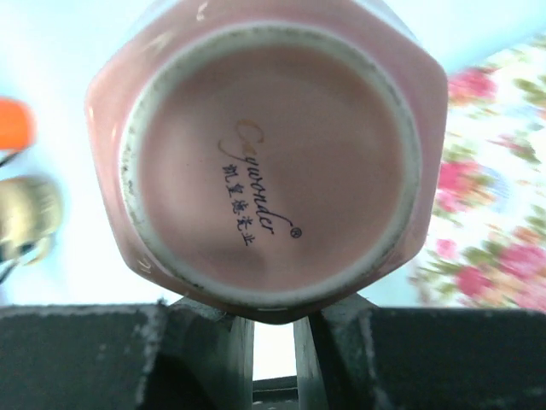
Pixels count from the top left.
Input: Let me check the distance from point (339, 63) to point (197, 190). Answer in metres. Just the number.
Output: 0.037
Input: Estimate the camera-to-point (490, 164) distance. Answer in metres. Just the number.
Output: 0.261
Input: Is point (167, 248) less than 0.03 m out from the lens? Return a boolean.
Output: false
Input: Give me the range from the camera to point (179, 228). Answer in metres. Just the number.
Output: 0.071
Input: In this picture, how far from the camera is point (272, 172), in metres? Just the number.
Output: 0.068
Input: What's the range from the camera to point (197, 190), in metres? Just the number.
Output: 0.069
